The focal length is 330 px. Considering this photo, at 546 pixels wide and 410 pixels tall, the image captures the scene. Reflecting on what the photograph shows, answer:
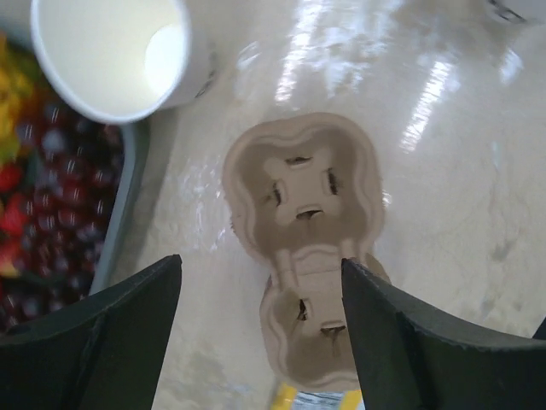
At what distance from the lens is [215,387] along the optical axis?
0.38 meters

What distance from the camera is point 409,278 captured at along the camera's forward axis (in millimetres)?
321

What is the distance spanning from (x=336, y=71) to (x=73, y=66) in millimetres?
190

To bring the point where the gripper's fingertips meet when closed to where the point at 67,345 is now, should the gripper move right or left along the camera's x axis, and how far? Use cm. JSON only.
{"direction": "left", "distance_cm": 3.4}

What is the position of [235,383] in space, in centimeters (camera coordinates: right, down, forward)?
(-4.9, 20.0, 37.5)

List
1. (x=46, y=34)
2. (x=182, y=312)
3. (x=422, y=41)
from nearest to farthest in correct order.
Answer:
(x=46, y=34) → (x=422, y=41) → (x=182, y=312)

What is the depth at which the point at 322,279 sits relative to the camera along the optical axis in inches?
9.47

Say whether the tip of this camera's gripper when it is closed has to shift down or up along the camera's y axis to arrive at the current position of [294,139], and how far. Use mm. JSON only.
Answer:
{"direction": "up", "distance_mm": 70}

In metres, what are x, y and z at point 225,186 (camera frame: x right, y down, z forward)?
(-0.037, -0.015, 0.232)

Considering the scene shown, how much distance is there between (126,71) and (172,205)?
0.437 feet

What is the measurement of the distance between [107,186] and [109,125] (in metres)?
0.05

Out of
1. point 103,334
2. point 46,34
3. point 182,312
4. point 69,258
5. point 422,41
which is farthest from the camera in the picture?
point 182,312

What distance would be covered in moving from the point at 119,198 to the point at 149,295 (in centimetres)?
17.1

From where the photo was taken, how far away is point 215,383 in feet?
1.24

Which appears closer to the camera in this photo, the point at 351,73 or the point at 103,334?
the point at 103,334

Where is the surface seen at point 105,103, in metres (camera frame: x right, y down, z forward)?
(-0.101, -0.061, 0.193)

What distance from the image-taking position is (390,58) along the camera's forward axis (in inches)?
10.59

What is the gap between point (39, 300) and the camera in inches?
11.85

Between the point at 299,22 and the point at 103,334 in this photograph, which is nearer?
the point at 103,334

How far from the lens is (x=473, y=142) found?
28.2cm

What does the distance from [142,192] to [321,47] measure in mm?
208

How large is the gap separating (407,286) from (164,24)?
1.037 ft

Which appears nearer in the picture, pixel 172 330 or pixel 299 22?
pixel 299 22

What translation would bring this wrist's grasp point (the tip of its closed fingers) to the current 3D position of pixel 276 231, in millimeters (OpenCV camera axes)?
(7, -6, 118)

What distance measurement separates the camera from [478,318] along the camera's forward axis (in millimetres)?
327

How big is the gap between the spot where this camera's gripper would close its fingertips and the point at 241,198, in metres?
0.09

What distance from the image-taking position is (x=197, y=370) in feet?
1.23
